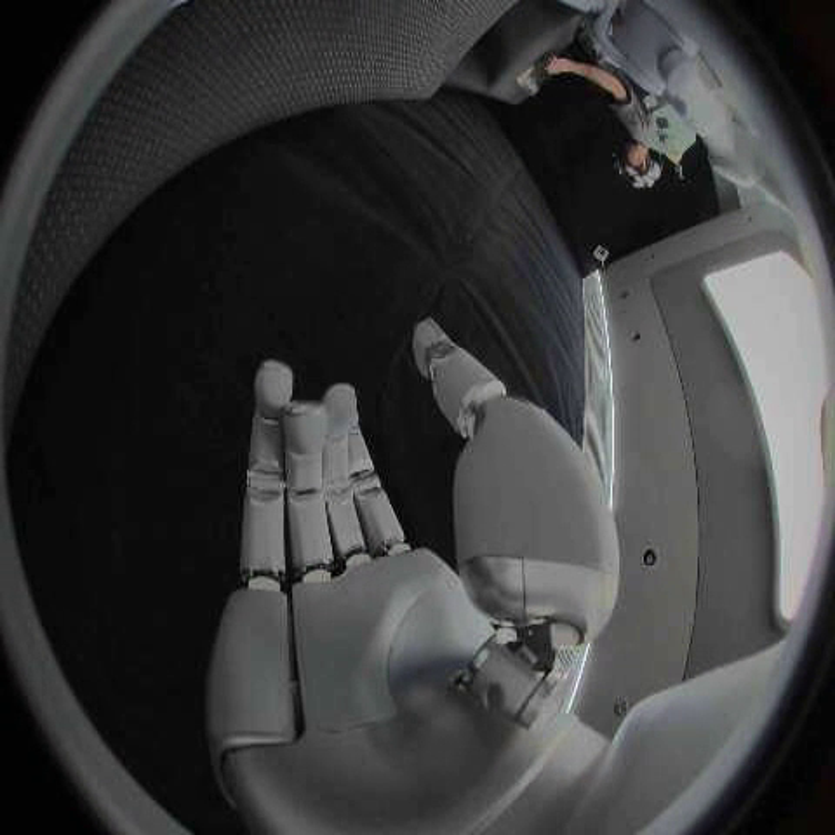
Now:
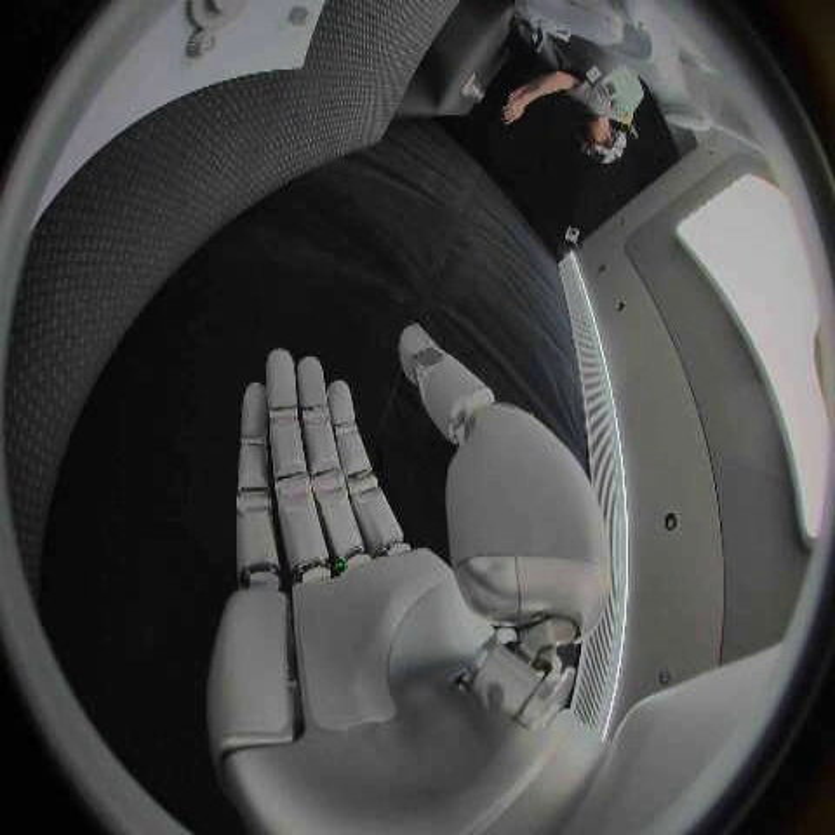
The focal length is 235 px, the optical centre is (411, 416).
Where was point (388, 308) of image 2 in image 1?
[409, 266]
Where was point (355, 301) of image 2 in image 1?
[377, 250]
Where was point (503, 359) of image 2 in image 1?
[514, 351]
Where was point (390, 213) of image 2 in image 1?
[425, 176]
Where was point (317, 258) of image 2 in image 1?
[345, 197]
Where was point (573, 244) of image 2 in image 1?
[599, 263]
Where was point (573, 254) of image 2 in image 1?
[598, 273]
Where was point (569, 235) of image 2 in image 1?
[597, 254]
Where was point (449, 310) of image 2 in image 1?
[469, 286]
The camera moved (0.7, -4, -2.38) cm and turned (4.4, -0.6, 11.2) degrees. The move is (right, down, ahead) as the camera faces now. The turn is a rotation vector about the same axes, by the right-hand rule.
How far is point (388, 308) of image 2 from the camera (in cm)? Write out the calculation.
Match in image 1: (409, 266)
Lens distortion: too large to triangulate
Depth by eye: about 81.8 cm
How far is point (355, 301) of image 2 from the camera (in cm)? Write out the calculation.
Match in image 1: (377, 250)
Lens distortion: too large to triangulate
Depth by eye: about 74.0 cm
